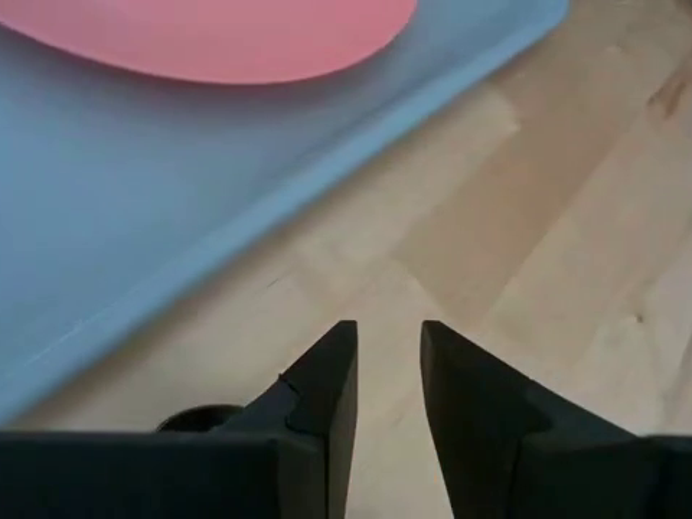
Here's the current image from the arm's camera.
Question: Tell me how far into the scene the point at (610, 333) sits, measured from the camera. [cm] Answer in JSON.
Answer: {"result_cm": 23.8}

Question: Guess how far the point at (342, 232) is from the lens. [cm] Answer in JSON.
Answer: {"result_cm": 19.1}

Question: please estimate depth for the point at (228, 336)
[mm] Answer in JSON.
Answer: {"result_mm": 155}

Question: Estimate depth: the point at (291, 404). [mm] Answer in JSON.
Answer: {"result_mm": 66}

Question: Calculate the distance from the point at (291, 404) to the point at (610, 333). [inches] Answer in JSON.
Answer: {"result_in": 8.8}

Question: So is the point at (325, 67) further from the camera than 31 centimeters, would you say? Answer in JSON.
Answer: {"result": false}

